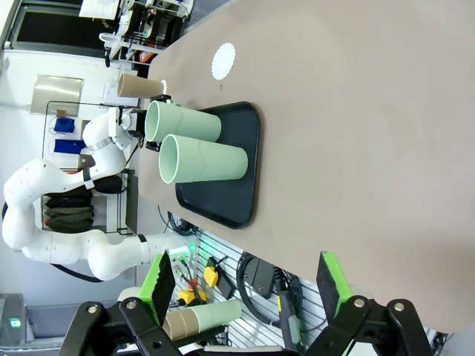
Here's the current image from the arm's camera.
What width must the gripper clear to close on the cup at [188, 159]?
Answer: ~7.1 centimetres.
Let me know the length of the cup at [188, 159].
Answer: ~17.3 centimetres.
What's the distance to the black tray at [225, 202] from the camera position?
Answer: ~59.8 centimetres.
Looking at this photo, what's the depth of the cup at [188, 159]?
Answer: ~44.2 centimetres.
